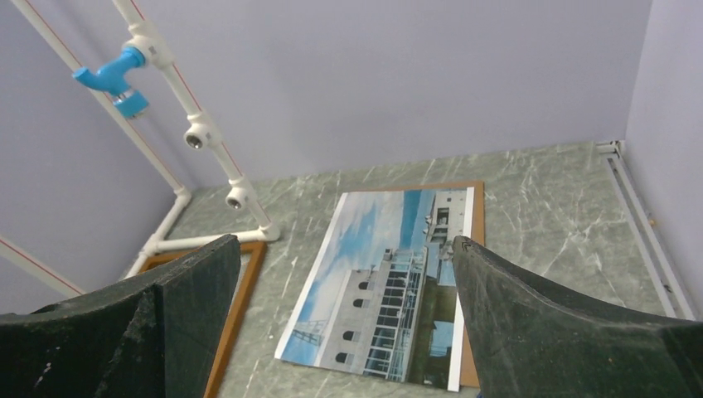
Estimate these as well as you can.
Say whether pixel <273, 188> is located less than 190 centimeters from the camera that shot this. Return JSON. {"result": true}
Say whether pixel <556, 173> is located less than 140 centimeters from the camera that shot this. Return JSON. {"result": true}
Say whether pixel <327, 167> is located less than 200 centimeters from the camera that shot this. Return JSON. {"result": true}
Say whether pixel <170, 296> is located less than 12 centimeters from the camera that shot this. Return JSON. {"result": true}
Say whether pixel <438, 264> is located less than 30 centimeters from the camera that shot this. Return JSON. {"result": false}
Say whether pixel <361, 201> is located less than 30 centimeters from the camera that shot this. Return JSON. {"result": false}
How far from the camera would you say pixel <283, 143> is in centimetres? Return JSON. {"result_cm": 91.7}
